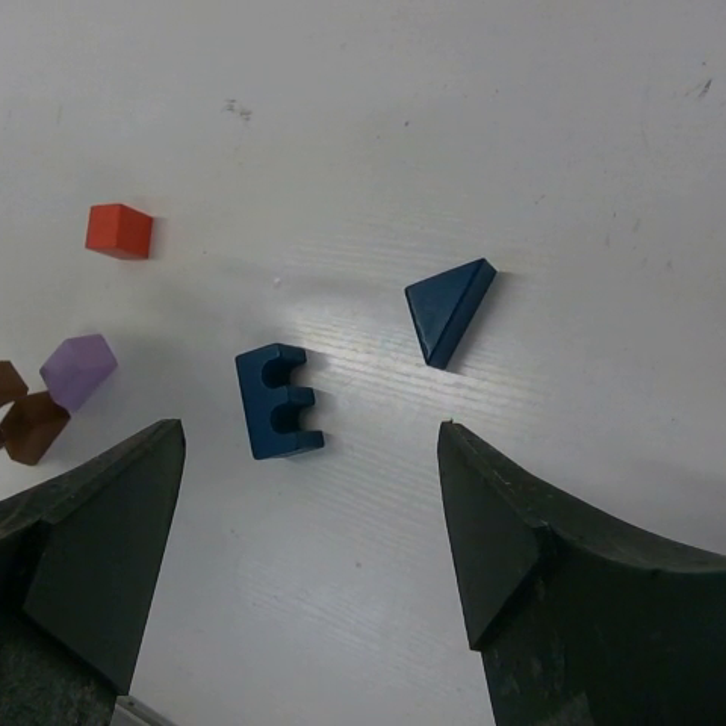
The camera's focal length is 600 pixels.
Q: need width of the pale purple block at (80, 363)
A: For the pale purple block at (80, 363), the width is 0.036 m.
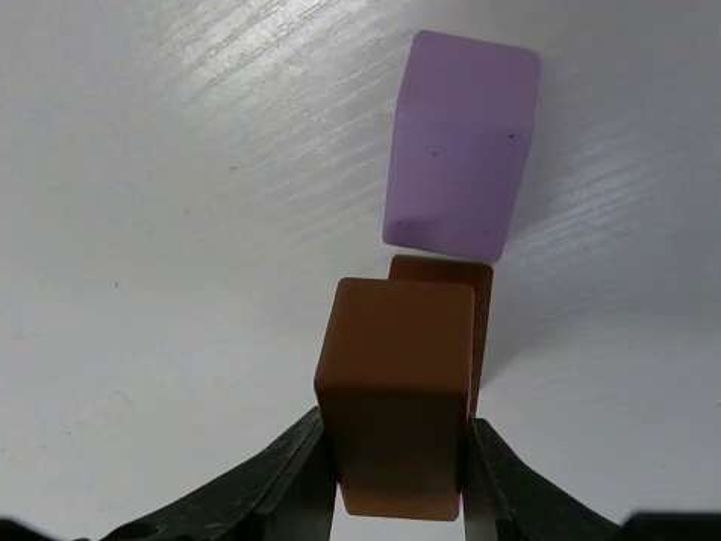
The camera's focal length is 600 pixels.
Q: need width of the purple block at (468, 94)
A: For the purple block at (468, 94), the width is 0.029 m.
